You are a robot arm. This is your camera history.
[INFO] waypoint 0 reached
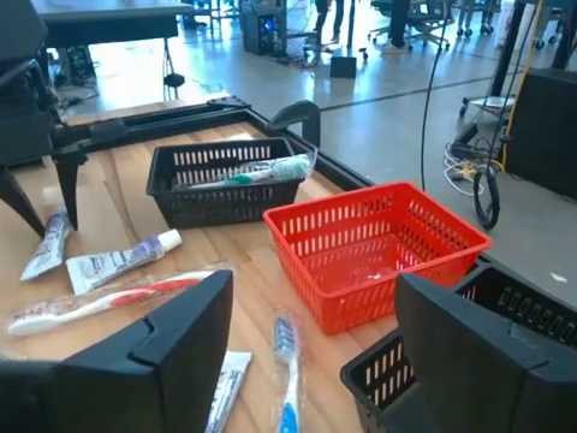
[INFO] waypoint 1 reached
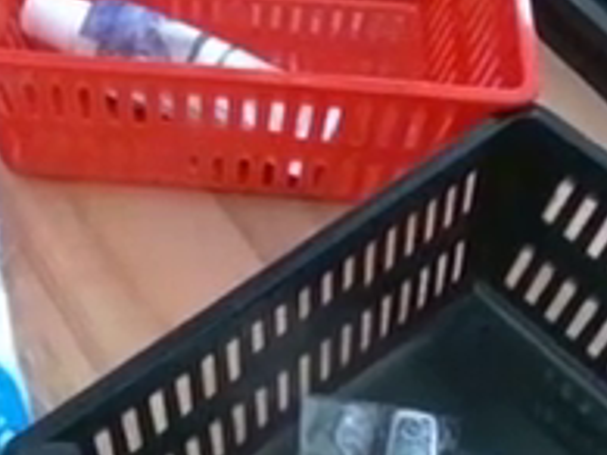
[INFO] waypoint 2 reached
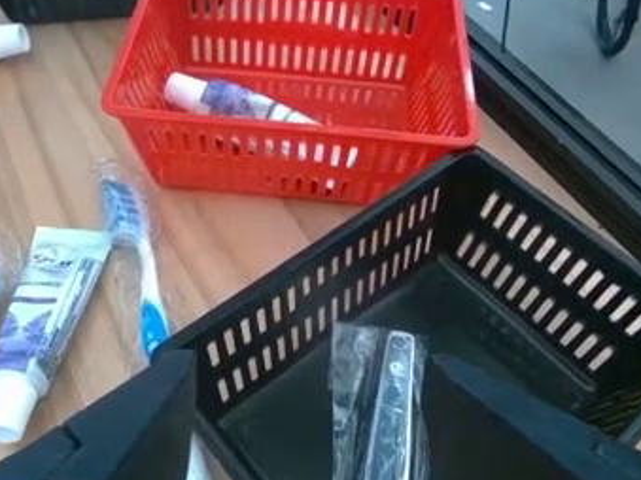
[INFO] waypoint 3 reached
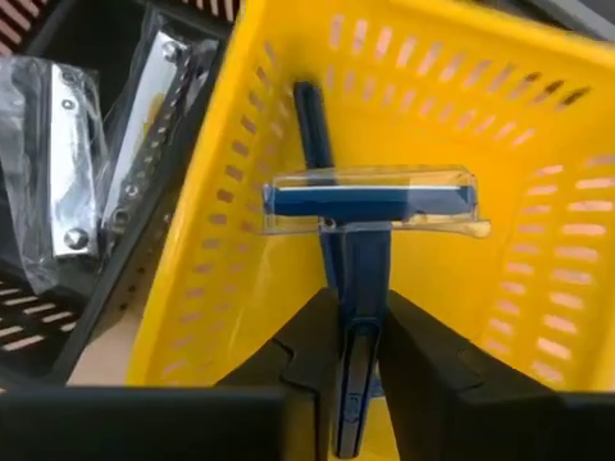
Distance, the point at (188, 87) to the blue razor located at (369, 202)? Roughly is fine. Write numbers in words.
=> One hundred nineteen millimetres.
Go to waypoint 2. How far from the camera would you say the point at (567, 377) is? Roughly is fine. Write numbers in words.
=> Two hundred fifty millimetres.
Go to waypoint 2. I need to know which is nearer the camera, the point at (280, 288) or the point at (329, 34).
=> The point at (280, 288).
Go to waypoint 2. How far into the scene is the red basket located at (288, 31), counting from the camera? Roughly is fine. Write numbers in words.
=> Three hundred twenty-eight millimetres.
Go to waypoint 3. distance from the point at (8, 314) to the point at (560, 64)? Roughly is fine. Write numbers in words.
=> One hundred eighty-two millimetres.
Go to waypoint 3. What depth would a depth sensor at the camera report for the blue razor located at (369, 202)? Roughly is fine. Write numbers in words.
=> Seventy-seven millimetres.
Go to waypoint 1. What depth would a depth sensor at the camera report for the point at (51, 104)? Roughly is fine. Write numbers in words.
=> Two hundred sixty-two millimetres.
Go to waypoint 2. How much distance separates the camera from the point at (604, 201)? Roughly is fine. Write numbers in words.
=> Two hundred ninety-seven millimetres.
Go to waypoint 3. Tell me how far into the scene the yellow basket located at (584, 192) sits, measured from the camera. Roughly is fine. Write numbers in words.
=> One hundred thirty-one millimetres.
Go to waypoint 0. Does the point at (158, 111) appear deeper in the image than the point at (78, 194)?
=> Yes.
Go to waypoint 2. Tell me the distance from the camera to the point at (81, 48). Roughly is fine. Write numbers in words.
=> Three hundred forty-eight millimetres.
